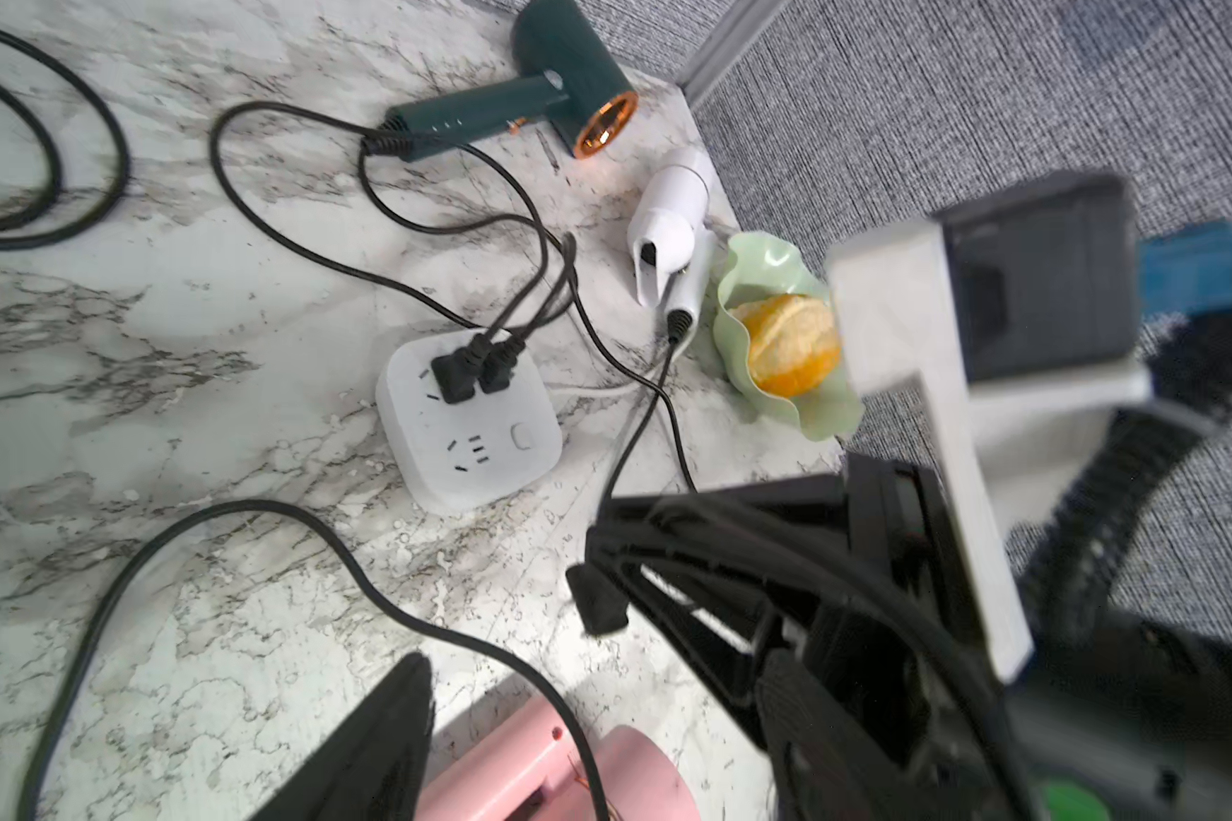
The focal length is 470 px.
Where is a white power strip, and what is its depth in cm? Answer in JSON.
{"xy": [473, 448], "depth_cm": 27.0}
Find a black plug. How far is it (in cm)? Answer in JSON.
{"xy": [501, 363], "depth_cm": 27.1}
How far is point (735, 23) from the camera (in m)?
0.623
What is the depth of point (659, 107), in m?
0.589
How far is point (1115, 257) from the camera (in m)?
0.067
